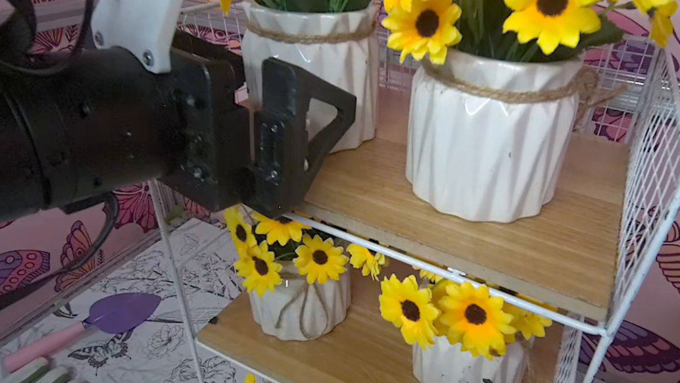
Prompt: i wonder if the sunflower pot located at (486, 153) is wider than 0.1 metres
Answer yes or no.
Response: no

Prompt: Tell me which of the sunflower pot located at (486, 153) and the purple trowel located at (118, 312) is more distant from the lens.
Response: the purple trowel

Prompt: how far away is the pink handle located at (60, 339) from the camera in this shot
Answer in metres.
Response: 0.67 metres

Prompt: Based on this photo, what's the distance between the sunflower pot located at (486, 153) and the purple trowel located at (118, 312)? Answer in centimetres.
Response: 71 centimetres

